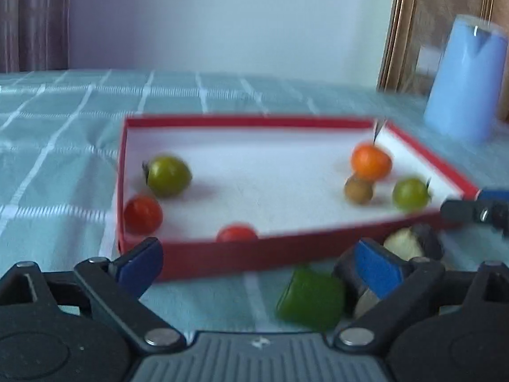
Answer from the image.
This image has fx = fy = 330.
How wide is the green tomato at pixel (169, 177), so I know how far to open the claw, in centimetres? about 3.3 cm
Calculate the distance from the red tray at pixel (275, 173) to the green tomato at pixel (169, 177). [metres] about 0.110 m
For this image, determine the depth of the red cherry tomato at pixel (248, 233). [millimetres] about 195 mm
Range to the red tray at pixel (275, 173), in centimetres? about 31.4 cm
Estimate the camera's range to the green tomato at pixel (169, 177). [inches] about 9.5 in
